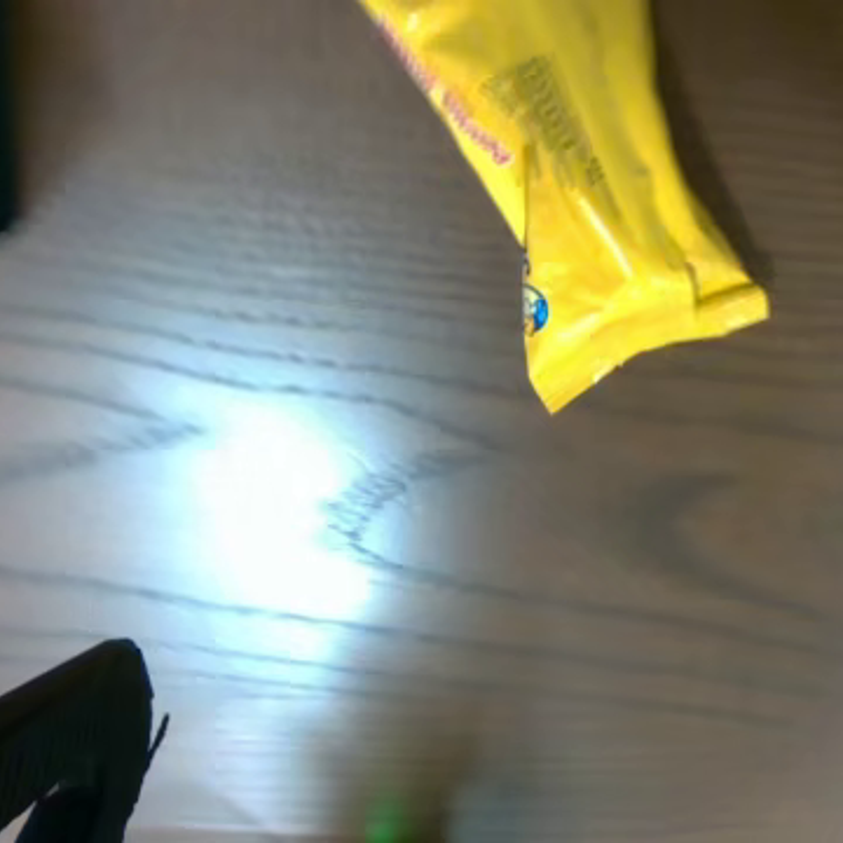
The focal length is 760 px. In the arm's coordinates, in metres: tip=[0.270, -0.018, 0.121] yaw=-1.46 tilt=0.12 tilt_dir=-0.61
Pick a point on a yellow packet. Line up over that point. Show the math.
Yellow packet: at (532, 69)
Where the gripper would land: (475, 385)
Error right in the image ~ 0.012 m
Error up in the image ~ 0.081 m
Image right, in the arm's axes = (cos(yaw), sin(yaw)) = (cos(-1.46), sin(-1.46)) = (0.111, -0.994)
Image up, in the arm's axes = (-sin(yaw), cos(yaw)) = (0.994, 0.111)
Move = error right * image right + error up * image up = 0.012 * (0.111, -0.994) + 0.081 * (0.994, 0.111) = (0.082, -0.003) m
New position = tip + move = (0.270, -0.018) + (0.082, -0.003) = (0.352, -0.021) m
Distance to move = sqrt(0.082**2 + (-0.003)**2) = 0.082 m
Lined up to begin with (within 0.02 m)? 0.082 >= 0.02, so no
